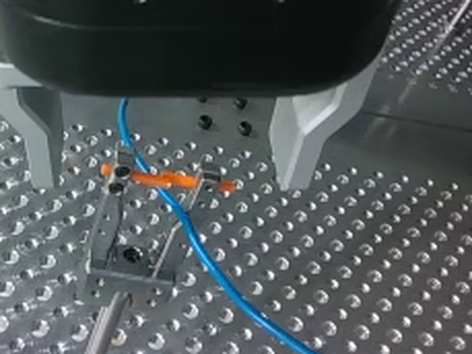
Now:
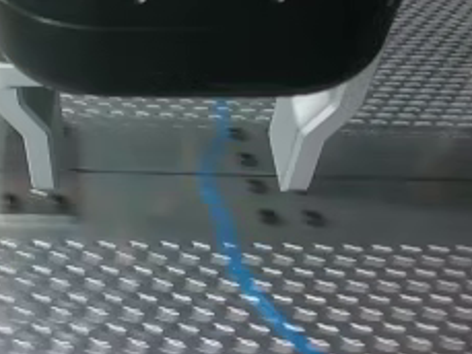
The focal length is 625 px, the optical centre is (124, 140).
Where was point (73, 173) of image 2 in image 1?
hidden
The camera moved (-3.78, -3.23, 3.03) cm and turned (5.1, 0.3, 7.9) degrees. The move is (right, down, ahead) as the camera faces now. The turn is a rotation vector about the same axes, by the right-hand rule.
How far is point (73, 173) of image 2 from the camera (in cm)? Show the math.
In image 1: hidden, so can't triangulate
Depth by eye ≈ 43.5 cm
